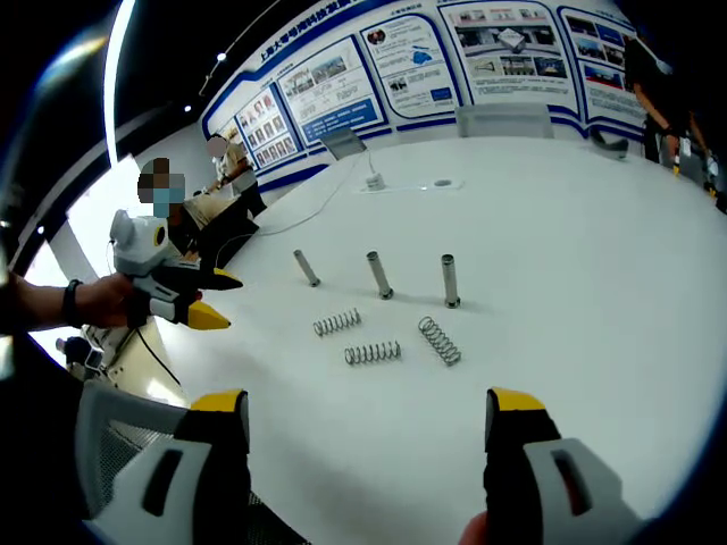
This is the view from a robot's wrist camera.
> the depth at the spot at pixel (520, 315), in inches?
The distance from the camera to the spot at pixel (520, 315) is 7.6 in.
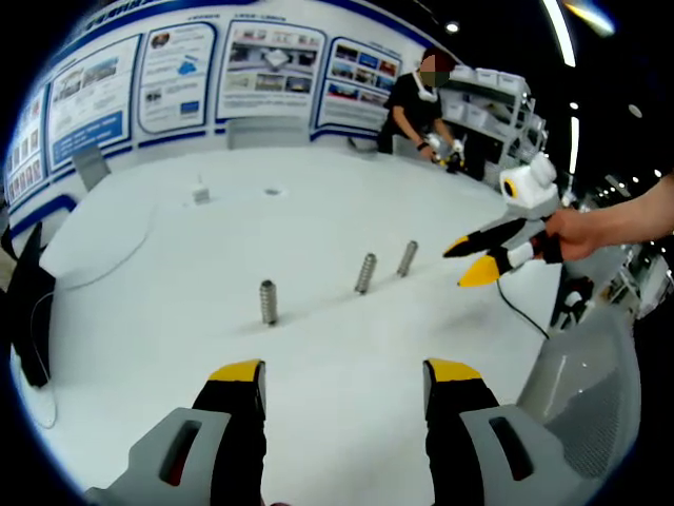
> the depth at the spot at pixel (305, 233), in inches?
The distance from the camera to the spot at pixel (305, 233) is 14.9 in.
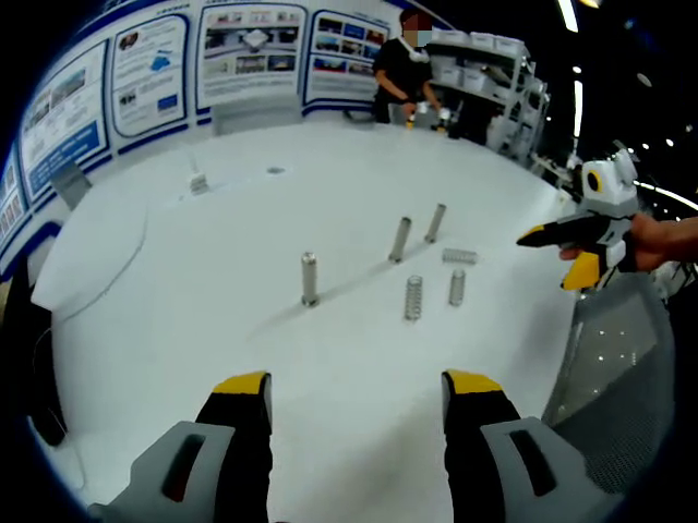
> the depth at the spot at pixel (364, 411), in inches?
The distance from the camera to the spot at pixel (364, 411) is 6.0 in.
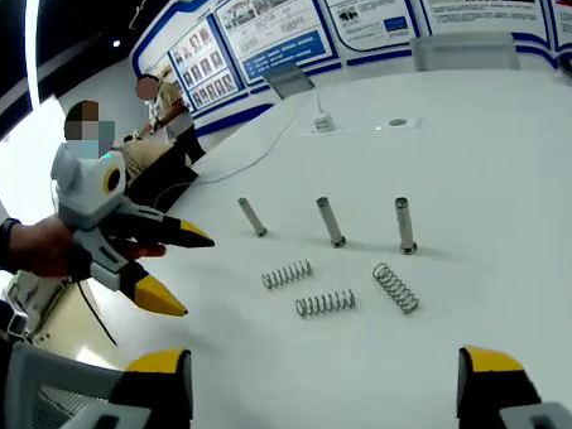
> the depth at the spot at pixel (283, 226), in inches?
The distance from the camera to the spot at pixel (283, 226) is 13.9 in.
